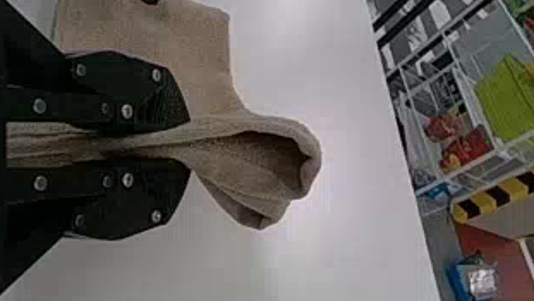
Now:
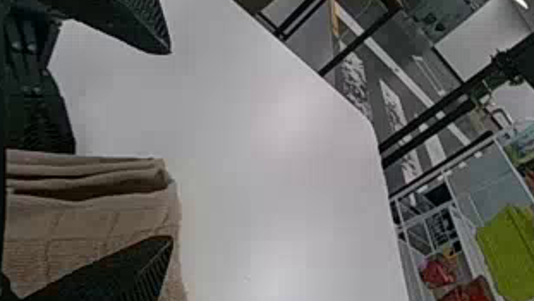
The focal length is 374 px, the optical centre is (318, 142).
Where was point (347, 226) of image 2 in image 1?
[339, 64]
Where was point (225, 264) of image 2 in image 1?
[240, 83]
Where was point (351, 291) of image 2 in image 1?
[344, 108]
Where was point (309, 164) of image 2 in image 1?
[300, 15]
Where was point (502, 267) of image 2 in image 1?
[498, 113]
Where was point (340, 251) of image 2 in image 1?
[333, 81]
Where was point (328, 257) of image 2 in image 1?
[323, 84]
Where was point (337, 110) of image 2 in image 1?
out of view
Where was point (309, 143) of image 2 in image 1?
out of view
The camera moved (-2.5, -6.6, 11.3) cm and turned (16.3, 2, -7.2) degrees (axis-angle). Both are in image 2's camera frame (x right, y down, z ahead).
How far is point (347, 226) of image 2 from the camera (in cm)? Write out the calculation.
In image 1: (339, 64)
Lens distortion: small
Corrected for the turn = (339, 64) rotated by (-16.3, -2, 7.2) degrees = (328, 174)
Disparity in y = 174 − 226 = -52 px
Pixels from centre = 174 − 142 = 32 px
Depth = (focal length × move down − pixels from centre × move ahead) / disparity = (374 × (-6.6) − 32 × 11.3) / (-52) = (-2468.4 − 361.6) / (-52) = -2830 / (-52) = 54.4 cm
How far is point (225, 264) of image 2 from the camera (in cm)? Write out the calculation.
In image 1: (240, 83)
Lens distortion: small
Corrected for the turn = (240, 83) rotated by (-16.3, -2, 7.2) degrees = (228, 180)
Disparity in y = 180 − 264 = -84 px
Pixels from centre = 180 − 142 = 38 px
Depth = (focal length × move down − pixels from centre × move ahead) / disparity = (374 × (-6.6) − 38 × 11.3) / (-84) = (-2468.4 − 429.4) / (-84) = -2897.8 / (-84) = 34.5 cm
